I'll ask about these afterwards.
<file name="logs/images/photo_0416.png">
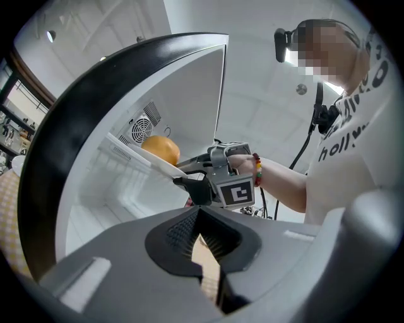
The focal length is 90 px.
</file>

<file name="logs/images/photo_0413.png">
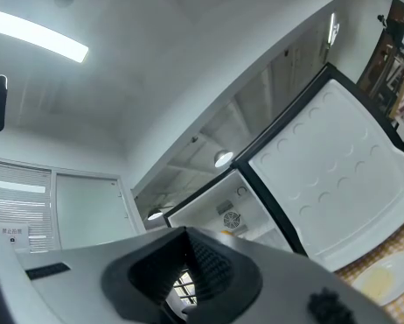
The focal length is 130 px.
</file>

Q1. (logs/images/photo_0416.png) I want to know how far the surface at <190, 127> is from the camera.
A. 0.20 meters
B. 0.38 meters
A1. B

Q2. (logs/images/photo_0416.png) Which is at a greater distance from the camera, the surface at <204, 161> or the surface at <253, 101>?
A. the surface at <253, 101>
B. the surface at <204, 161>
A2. A

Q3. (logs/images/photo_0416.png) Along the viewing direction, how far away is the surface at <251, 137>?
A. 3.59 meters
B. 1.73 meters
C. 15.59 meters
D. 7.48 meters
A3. A

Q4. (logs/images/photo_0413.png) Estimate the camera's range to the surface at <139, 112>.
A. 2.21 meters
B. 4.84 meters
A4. A

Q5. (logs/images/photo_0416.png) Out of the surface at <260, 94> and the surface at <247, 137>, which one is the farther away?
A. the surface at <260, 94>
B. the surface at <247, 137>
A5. B

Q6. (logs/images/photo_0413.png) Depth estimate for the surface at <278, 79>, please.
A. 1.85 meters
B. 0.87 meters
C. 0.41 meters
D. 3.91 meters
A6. D

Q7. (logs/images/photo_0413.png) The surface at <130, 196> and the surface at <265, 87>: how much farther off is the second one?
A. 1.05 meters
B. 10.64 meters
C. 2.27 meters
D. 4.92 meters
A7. C

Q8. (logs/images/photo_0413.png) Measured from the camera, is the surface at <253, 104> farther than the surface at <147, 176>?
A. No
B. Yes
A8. B

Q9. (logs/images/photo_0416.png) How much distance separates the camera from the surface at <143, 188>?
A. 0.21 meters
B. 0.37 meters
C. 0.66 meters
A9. B

